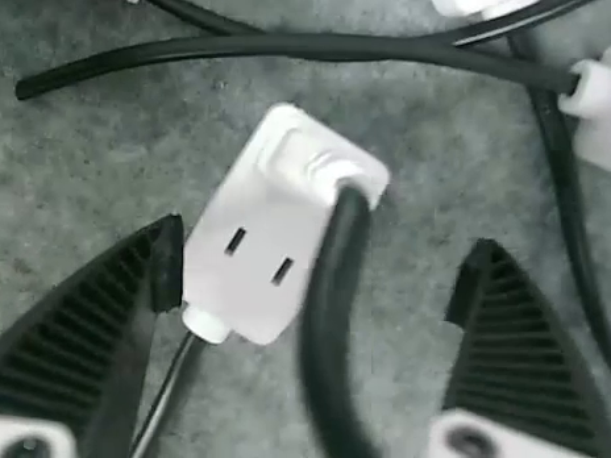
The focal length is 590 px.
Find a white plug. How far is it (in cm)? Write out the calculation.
Pixel: (254, 241)
Endpoints: (203, 337), (338, 134)
Span in the image = √((338 − 203)² + (337 − 134)²) = 244 px
Real span ≈ 5.7 cm
Distance from the camera = focal length × real span ÷ span in the image = 590 × 5.7 ÷ 244 = 13.8 cm
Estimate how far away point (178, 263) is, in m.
0.116
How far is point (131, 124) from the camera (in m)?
0.147
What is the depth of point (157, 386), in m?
0.153
